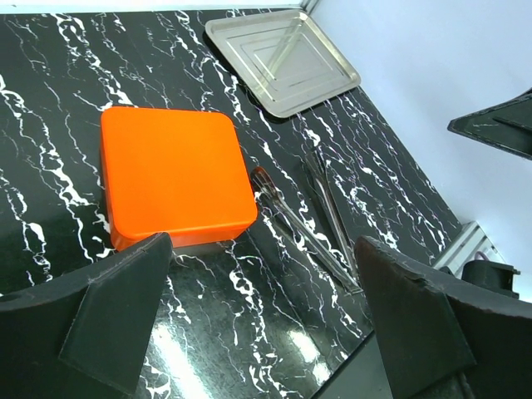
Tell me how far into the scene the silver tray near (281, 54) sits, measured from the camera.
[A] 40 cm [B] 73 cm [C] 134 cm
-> B
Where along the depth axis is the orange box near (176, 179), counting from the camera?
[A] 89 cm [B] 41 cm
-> B
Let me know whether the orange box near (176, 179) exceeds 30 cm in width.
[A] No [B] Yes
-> A
